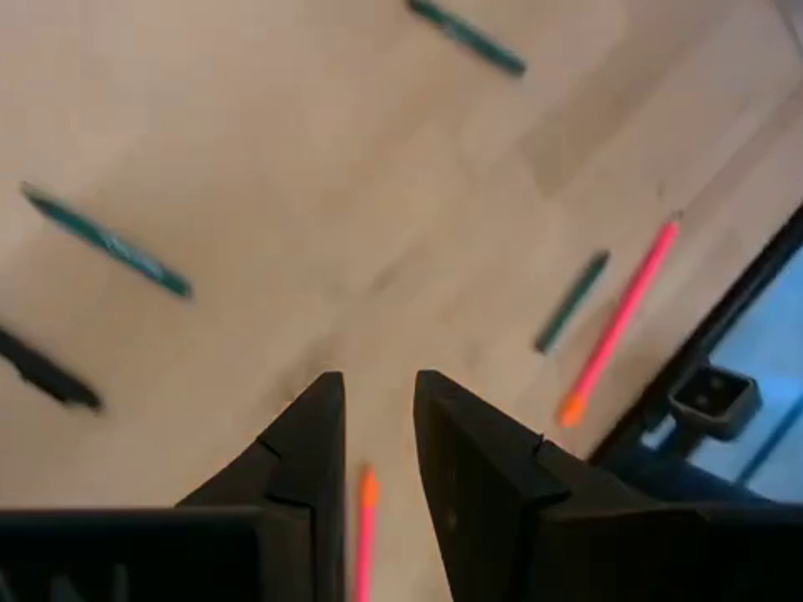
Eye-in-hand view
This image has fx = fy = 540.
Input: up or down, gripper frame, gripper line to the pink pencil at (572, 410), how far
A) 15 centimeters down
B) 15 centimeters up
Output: A)
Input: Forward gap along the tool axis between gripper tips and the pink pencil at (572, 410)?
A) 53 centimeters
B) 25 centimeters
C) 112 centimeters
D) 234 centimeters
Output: B)
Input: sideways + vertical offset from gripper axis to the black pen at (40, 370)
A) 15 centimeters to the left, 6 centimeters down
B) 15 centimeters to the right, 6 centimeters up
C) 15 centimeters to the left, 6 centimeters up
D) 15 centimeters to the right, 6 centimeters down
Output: A)
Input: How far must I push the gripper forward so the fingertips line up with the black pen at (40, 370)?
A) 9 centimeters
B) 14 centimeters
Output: B)
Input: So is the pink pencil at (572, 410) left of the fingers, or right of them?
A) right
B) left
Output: A)
